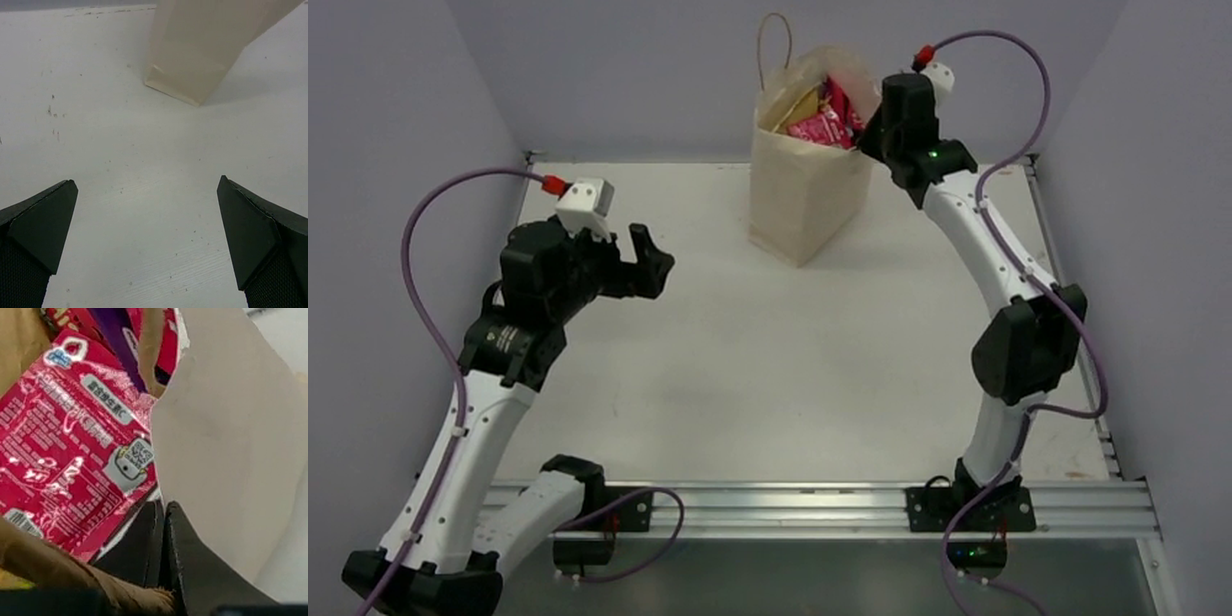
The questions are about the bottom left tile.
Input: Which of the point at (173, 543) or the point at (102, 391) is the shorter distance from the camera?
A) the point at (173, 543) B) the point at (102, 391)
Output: A
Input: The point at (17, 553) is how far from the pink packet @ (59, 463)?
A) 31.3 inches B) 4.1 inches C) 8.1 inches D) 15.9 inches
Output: C
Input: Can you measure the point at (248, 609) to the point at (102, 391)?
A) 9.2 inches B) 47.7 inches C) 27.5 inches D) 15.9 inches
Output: A
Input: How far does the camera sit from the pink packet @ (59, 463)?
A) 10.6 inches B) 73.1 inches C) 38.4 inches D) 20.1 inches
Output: A
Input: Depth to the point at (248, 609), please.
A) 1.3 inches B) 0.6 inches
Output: A
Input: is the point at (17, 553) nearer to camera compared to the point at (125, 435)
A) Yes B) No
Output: A
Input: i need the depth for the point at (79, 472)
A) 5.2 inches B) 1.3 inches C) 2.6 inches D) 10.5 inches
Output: D
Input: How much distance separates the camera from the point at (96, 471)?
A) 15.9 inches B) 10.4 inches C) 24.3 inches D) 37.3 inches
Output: B
